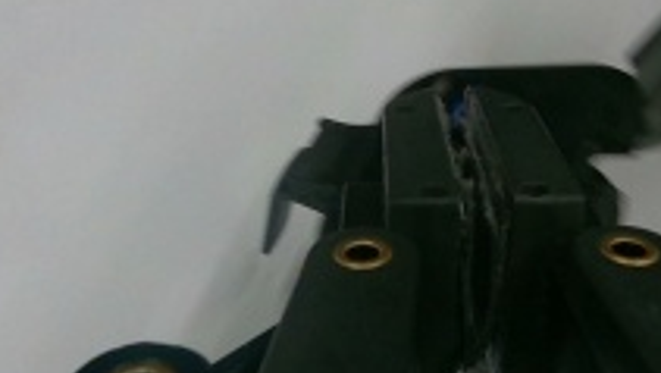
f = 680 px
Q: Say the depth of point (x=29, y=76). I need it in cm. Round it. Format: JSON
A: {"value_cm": 33}
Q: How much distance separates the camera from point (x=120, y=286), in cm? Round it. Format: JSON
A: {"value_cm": 27}
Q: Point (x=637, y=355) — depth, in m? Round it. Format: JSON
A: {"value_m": 0.06}
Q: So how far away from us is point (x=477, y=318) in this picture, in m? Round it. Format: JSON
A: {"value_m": 0.09}
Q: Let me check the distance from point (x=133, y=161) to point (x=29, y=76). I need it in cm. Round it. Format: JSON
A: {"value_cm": 7}
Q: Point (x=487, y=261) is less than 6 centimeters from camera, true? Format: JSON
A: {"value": false}
